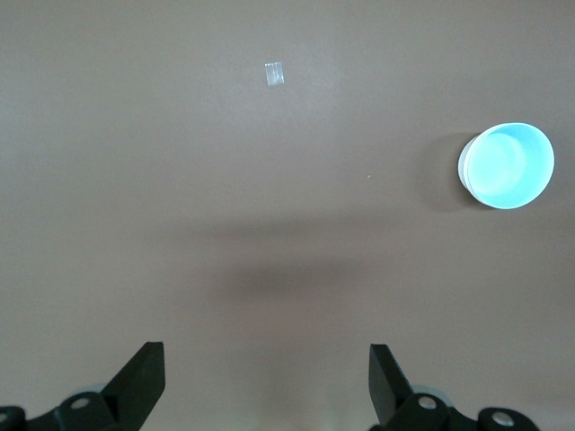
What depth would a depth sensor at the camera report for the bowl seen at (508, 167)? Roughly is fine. ~21 inches
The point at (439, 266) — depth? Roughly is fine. ~23 inches
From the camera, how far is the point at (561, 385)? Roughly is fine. ~25 inches
